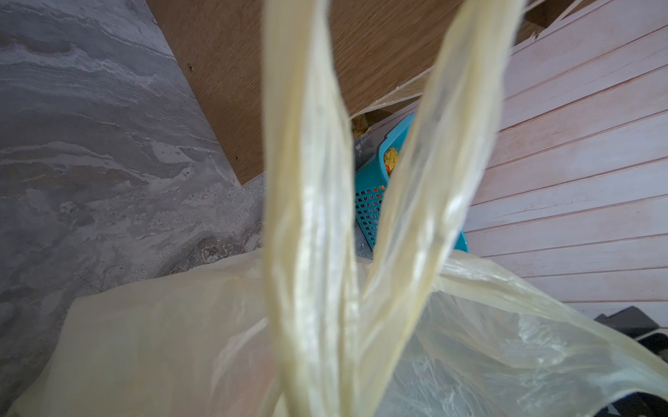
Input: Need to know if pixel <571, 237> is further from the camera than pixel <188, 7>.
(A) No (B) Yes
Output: B
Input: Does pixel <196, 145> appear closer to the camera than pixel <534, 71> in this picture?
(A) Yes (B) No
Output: A
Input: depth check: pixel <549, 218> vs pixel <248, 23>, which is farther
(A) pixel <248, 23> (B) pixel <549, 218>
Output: B
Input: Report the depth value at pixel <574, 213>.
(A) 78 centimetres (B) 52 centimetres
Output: B
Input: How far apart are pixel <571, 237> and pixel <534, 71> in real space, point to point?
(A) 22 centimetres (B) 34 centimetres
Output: B
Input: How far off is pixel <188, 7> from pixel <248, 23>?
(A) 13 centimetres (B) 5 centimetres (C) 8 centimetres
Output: C
